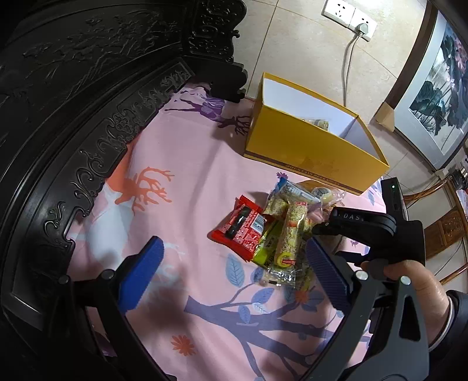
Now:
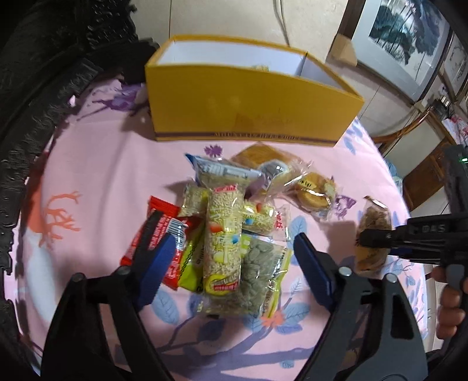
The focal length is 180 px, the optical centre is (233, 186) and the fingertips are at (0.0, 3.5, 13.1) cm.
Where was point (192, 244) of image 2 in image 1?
[266, 233]
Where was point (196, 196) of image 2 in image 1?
[278, 204]
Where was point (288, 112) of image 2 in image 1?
[338, 164]
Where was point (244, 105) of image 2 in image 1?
[313, 153]
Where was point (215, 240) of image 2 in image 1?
[290, 231]
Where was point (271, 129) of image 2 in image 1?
[322, 172]
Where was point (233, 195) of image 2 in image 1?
[304, 208]
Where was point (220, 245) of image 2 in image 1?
[293, 235]
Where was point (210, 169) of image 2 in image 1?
[292, 190]
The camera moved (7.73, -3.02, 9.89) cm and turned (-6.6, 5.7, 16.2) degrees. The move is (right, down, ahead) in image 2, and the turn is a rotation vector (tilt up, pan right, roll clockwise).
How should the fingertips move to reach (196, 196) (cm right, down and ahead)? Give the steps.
In image 1: (278, 204)
Lens distortion: small
Corrected for the turn = (278, 204) rotated by (6.6, -5.7, -16.2) degrees = (260, 173)
Parallax in x = 260 - 196 = 64 px
Pixels from centre = 260 - 233 = 27 px
Depth = (focal length * move right - pixels from centre * move ahead) / parallax = (180 * 7.73 - 27 * 9.89) / 64 = (1391.4 - 267.03) / 64 = 1124.37 / 64 = 17.6 cm
Right of the camera = (x - centre x) * depth / focal length = (196 - 233) * 17.6 / 180 = -3.6 cm
Down from the camera = (y - centre y) * depth / focal length = (196 - 186) * 17.6 / 180 = 1.0 cm
Offset = (right, down, depth) - fingertips = (-3.6, 1.0, 17.6) - (0.0, 3.5, 13.1) = (-3.6, -2.5, 4.5) cm
Between the fingers? no
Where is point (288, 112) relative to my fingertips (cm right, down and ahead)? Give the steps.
In image 1: (338, 164)
Lens distortion: too large to triangulate
Depth ≈ 23.2 cm
Right of the camera ≈ 7.8 cm
Down from the camera ≈ -10.5 cm
Offset = (right, down, depth) - fingertips = (7.8, -10.5, 23.2) - (0.0, 3.5, 13.1) = (7.8, -14.0, 10.1) cm
Between the fingers? no
